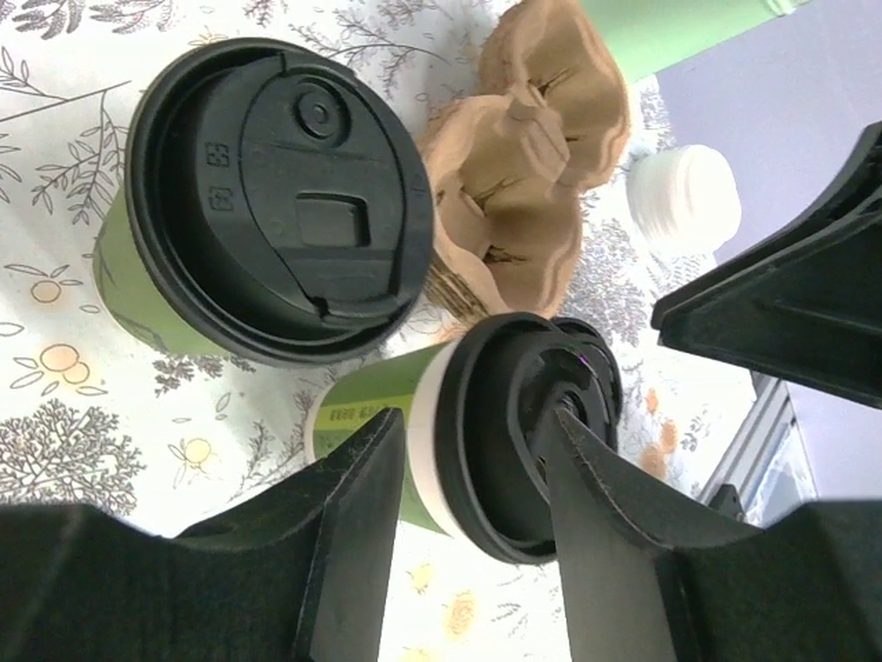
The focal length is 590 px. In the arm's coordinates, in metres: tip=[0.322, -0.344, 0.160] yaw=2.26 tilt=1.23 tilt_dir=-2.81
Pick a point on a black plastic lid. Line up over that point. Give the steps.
Black plastic lid: pixel (277, 185)
Where the gripper would land: (233, 432)
Offset right in the image ≈ -0.046 m (measured in the arm's xy plane; from this camera angle, the point appears right of the landing spot)
Offset up in the image ≈ 0.054 m
Image right, in the arm's axes = (cos(yaw), sin(yaw)) = (cos(2.26), sin(2.26)) = (-0.636, 0.772)
Image up, in the arm's axes = (-sin(yaw), cos(yaw)) = (-0.772, -0.636)
Move = offset right × image right + offset up × image up = -0.046 × (-0.636, 0.772) + 0.054 × (-0.772, -0.636) = (-0.012, -0.070) m
New position = tip + move = (0.322, -0.344) + (-0.012, -0.070) = (0.310, -0.414) m
Distance to move = √((-0.012)² + (-0.070)²) = 0.071 m
Lined up before the move (within 0.02 m)? 0.071 ≥ 0.02, so no
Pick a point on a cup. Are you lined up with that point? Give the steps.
Cup: pixel (476, 389)
Where the gripper would land: (233, 432)
Offset right in the image ≈ 0.027 m
Offset up in the image ≈ 0.010 m
Image right, in the arm's axes = (cos(yaw), sin(yaw)) = (cos(2.26), sin(2.26)) = (-0.636, 0.772)
Image up, in the arm's axes = (-sin(yaw), cos(yaw)) = (-0.772, -0.636)
Move = offset right × image right + offset up × image up = 0.027 × (-0.636, 0.772) + 0.010 × (-0.772, -0.636) = (-0.025, 0.014) m
New position = tip + move = (0.322, -0.344) + (-0.025, 0.014) = (0.297, -0.330) m
Distance to move = √((-0.025)² + 0.014²) = 0.029 m
Lined up (within 0.02 m)? 0.029 ≥ 0.02, so no
